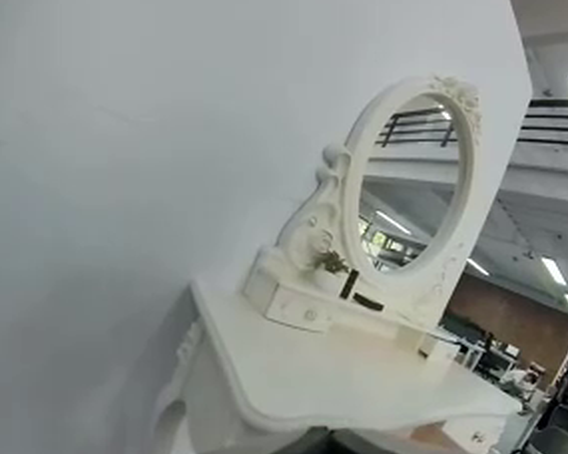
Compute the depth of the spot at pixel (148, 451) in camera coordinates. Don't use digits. Twenty-six inches
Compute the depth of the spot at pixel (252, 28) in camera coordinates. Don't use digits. Twenty-four inches
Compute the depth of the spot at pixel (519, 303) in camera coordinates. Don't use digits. Two hundred ten inches
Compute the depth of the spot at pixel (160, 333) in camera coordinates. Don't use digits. Twenty-five inches
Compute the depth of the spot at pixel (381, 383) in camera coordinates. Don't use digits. Nineteen inches
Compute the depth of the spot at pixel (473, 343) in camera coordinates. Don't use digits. Two hundred thirteen inches
